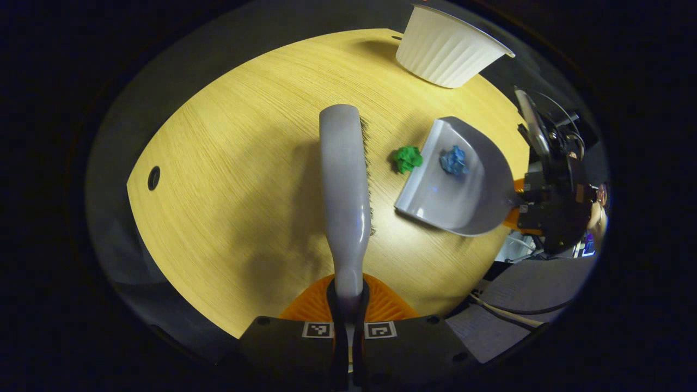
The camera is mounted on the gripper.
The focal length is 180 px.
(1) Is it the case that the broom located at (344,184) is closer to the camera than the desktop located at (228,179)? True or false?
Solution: True.
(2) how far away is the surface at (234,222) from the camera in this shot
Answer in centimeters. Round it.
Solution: ~20 cm.
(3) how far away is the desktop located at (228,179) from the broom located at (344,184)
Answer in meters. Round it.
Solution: ~0.19 m.
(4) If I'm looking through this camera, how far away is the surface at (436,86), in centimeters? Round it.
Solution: ~25 cm.
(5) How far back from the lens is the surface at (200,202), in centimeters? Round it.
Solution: ~19 cm.
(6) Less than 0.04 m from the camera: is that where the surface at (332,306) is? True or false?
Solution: False.
